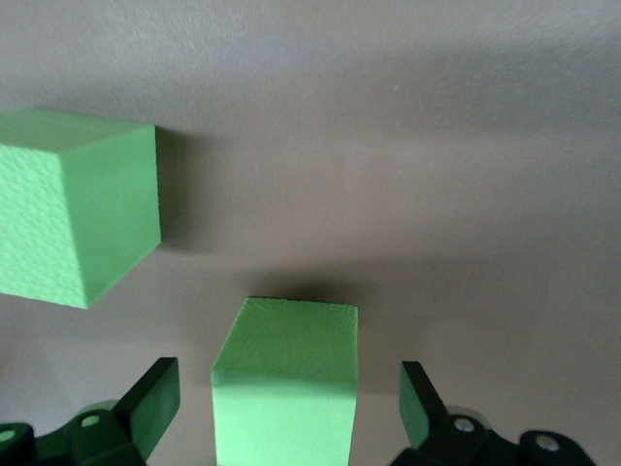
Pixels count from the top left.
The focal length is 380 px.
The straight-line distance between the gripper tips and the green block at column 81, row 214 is 10.5cm.
